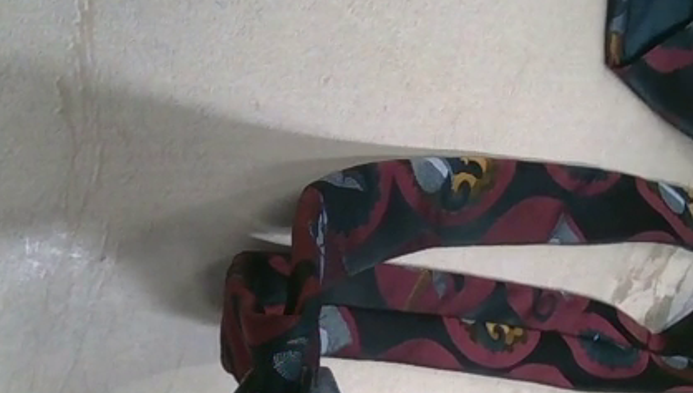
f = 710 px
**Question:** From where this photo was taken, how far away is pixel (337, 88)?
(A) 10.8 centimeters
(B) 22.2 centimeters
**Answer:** B

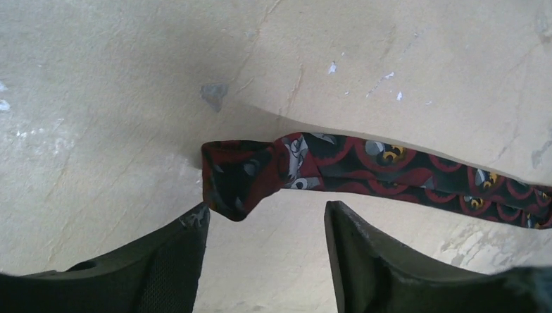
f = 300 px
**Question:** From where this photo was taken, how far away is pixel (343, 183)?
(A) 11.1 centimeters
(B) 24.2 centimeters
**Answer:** B

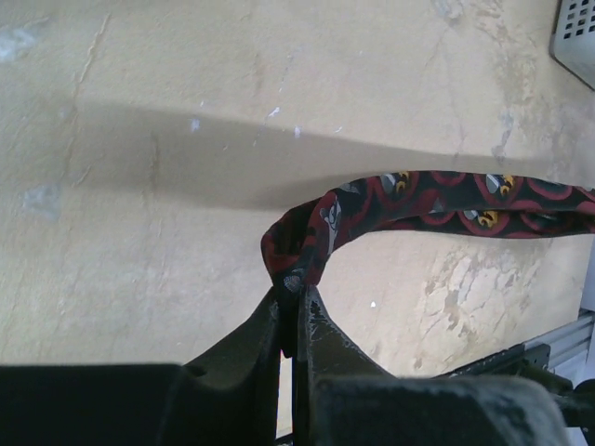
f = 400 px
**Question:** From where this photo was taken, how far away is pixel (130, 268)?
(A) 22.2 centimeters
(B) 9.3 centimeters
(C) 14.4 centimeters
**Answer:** A

